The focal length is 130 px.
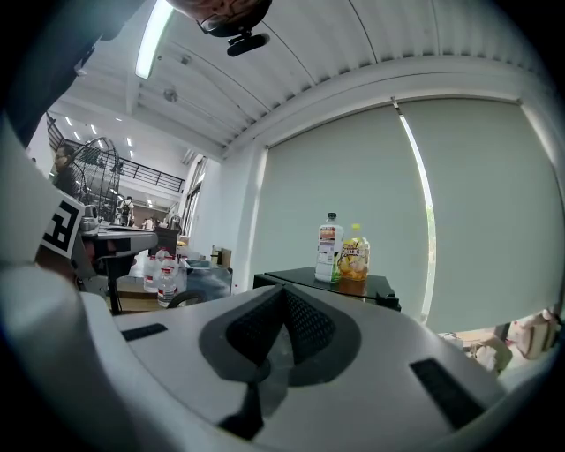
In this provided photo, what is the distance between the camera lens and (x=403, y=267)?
69.2 centimetres

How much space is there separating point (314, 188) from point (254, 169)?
0.95 metres

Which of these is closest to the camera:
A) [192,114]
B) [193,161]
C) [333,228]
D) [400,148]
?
[333,228]

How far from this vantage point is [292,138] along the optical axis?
5.379 feet

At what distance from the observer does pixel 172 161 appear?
506.0cm

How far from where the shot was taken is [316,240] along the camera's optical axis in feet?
3.79

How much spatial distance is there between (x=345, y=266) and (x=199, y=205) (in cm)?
343.6

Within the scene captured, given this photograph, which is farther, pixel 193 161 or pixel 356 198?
pixel 193 161

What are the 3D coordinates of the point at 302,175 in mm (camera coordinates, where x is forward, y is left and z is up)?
(1403, -188, 499)

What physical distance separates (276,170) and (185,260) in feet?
5.39

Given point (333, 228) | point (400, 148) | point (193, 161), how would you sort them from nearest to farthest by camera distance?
point (333, 228), point (400, 148), point (193, 161)

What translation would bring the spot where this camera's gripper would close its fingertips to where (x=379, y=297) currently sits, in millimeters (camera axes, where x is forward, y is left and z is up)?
(118, -205, -109)

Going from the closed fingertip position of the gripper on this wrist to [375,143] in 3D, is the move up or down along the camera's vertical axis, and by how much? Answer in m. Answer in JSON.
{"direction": "up", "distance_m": 0.740}

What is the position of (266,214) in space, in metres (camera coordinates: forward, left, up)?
(1.642, 0.234, 0.088)

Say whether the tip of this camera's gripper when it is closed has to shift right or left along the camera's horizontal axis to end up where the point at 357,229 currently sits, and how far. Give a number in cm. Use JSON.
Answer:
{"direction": "right", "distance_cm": 28.7}

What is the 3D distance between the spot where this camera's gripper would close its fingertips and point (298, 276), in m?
0.36

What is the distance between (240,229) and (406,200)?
164.1 centimetres

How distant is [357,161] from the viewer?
1038 mm

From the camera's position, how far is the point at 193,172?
5553 mm

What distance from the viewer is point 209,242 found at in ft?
6.71

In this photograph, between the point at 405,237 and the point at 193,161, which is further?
the point at 193,161

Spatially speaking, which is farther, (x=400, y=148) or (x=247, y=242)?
(x=247, y=242)

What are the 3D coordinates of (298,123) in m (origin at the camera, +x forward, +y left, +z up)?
(1.457, -0.173, 1.232)

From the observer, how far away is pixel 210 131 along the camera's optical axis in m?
1.98

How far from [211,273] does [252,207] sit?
0.94 meters

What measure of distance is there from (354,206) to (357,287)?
823mm

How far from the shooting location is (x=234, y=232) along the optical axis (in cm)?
160.1
